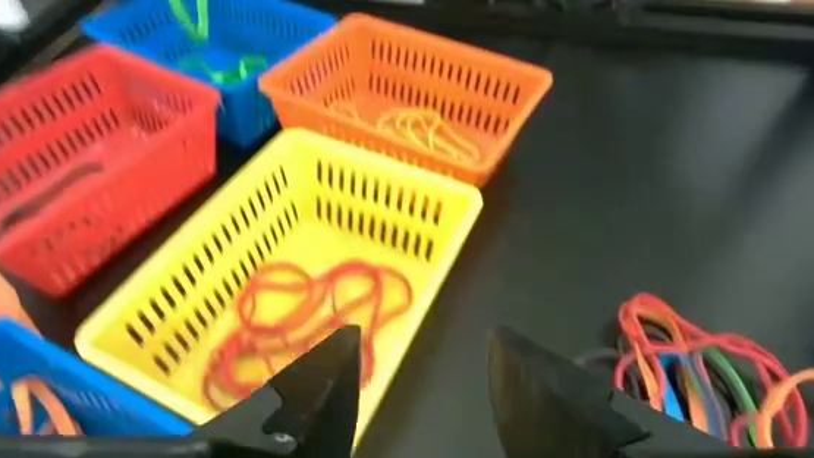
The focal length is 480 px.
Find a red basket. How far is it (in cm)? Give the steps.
Pixel: (53, 168)
Endpoints: (12, 83), (134, 236)
Size in the image = sqrt((134 - 12)^2 + (236 - 83)^2) = 196 px
Physical size ≈ 12.2 cm
Distance from the camera = focal length * physical size / size in the image = 480 * 12.2 / 196 = 29.9 cm
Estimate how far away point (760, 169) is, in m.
0.33
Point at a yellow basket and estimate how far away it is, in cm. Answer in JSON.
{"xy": [298, 210], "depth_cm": 28.2}
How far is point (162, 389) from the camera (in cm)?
16.7
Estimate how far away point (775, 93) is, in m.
0.39
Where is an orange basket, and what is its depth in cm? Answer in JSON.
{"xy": [389, 87], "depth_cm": 36.1}
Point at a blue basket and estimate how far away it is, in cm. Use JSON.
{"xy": [261, 28], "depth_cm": 37.8}
